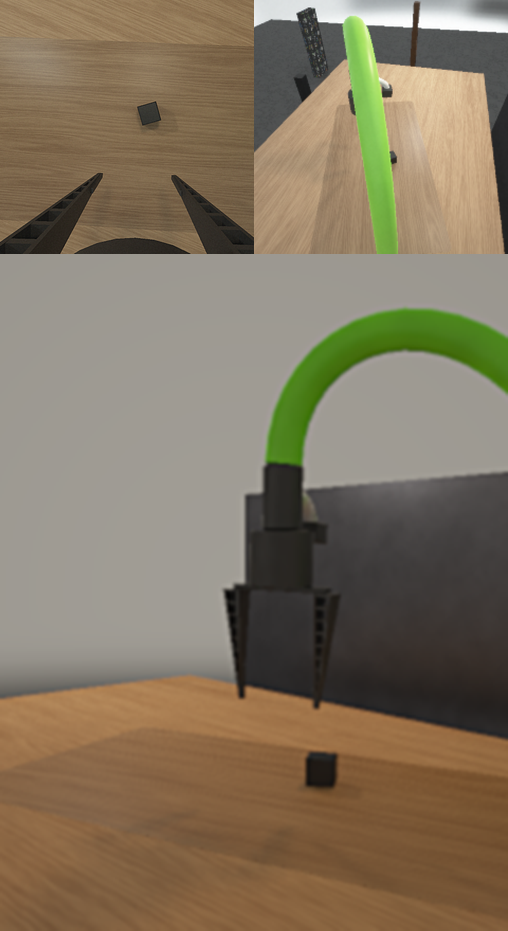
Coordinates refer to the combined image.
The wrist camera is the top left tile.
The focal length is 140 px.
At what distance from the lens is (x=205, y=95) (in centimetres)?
25.3

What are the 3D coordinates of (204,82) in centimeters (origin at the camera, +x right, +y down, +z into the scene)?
(14.5, -8.3, 25.2)

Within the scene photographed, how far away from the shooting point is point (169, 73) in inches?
10.19

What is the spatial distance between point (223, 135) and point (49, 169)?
347mm

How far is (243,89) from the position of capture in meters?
0.24

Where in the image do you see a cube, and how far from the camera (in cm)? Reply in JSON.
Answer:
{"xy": [149, 113], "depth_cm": 23.5}

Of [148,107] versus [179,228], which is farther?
[179,228]

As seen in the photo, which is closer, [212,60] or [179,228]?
[212,60]

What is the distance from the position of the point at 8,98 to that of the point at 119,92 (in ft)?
0.72

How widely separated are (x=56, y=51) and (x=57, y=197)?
0.939ft

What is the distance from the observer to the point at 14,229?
31.3 centimetres

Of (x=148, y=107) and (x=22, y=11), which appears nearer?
(x=148, y=107)

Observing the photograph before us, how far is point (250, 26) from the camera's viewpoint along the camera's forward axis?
9.35 inches

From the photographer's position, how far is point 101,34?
27.0cm

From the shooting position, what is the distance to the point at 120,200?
0.931 ft

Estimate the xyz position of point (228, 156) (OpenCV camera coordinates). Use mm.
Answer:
(196, 58, 255)

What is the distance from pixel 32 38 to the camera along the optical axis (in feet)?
0.94

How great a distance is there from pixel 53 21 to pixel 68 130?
0.21 meters
